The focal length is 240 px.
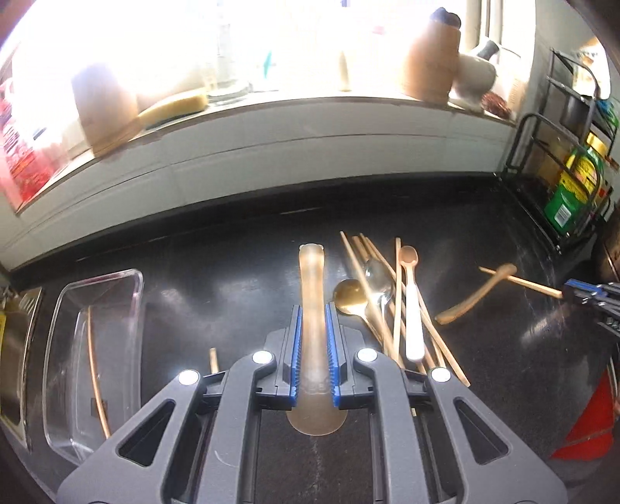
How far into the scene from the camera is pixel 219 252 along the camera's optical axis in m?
0.328

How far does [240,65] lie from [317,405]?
0.378m

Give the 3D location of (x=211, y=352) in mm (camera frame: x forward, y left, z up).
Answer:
(232, 110, -112)

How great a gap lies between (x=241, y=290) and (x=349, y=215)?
0.661ft

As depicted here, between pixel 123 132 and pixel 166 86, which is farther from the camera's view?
pixel 166 86

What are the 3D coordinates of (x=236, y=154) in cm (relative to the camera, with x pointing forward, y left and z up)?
(30.3, 10.4, 13.5)

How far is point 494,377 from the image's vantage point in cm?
19.2

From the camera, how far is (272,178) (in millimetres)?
344

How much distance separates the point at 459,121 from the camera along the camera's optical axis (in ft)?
1.026

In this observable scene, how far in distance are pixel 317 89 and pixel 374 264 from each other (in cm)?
26.2

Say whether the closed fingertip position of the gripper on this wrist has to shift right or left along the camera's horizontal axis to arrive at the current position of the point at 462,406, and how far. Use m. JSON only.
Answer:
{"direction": "right", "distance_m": 0.047}

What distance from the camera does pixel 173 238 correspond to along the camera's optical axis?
35.1 cm

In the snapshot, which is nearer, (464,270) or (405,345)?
(405,345)

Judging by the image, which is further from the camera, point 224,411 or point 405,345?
point 405,345

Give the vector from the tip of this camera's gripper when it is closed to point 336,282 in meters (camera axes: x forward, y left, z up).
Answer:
(0.162, -0.033, -0.004)

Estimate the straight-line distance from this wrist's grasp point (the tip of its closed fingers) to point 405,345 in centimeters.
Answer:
14.7

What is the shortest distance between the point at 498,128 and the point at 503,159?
97 millimetres

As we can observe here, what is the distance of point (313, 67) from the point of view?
0.281 meters

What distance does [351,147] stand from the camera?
33.1cm

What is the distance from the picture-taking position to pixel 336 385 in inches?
2.85

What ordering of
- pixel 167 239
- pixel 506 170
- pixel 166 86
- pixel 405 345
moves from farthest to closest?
pixel 506 170 → pixel 167 239 → pixel 166 86 → pixel 405 345

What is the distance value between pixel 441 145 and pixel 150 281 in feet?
1.733

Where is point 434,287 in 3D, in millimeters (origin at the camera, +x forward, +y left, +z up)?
(281, -163, -47)

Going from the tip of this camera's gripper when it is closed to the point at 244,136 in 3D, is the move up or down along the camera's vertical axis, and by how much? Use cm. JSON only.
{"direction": "up", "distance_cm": 18.9}

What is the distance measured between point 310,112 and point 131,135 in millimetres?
258

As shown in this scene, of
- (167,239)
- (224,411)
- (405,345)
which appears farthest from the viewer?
(167,239)

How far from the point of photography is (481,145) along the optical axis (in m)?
0.355
